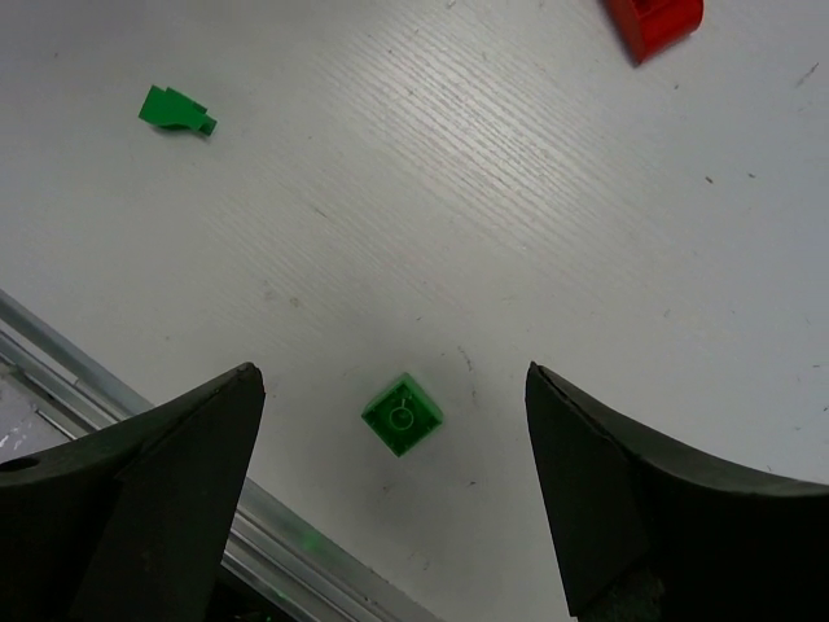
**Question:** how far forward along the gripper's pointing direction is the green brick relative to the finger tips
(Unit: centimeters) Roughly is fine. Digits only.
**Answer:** 5

